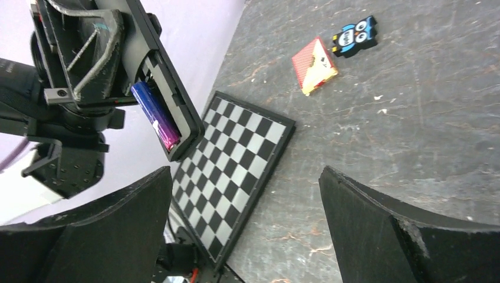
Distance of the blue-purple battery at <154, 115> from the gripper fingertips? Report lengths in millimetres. 61
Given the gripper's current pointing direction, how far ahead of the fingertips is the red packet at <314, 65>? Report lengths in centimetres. 30.9
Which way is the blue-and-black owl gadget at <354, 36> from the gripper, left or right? right
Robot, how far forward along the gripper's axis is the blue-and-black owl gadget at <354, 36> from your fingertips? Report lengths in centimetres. 31.1
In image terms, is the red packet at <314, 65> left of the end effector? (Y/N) N
